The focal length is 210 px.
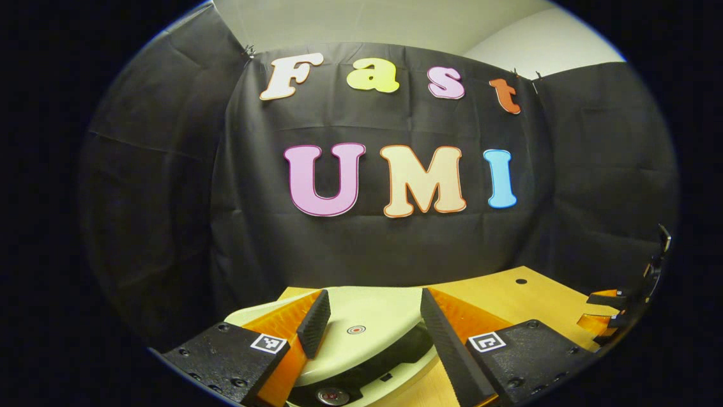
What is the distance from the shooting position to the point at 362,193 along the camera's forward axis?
0.730m

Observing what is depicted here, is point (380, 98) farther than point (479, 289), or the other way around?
point (380, 98)

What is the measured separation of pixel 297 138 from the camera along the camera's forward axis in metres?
0.717

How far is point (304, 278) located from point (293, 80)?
0.965 metres

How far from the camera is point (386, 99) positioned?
2.408ft

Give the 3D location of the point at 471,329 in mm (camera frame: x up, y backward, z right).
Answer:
(-73, -72, 53)

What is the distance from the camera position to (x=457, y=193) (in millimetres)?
738

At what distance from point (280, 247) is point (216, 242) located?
300mm

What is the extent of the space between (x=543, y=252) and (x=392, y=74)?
1286 millimetres

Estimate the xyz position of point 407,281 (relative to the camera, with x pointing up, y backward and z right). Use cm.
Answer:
(-36.1, -75.4, 18.1)

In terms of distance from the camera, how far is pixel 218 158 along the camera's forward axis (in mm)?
661

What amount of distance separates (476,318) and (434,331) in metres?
0.026

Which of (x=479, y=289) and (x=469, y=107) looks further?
(x=469, y=107)

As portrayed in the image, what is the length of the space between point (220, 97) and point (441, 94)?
98.4 cm

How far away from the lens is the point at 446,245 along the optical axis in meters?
0.747

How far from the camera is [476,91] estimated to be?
2.425 feet

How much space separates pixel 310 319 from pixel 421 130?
80.8cm

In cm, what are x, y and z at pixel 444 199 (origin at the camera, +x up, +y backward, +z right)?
(1.6, -73.8, 32.0)

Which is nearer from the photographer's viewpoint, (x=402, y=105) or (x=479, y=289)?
(x=479, y=289)

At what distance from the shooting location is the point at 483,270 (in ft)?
2.493

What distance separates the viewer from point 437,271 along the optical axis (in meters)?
0.755
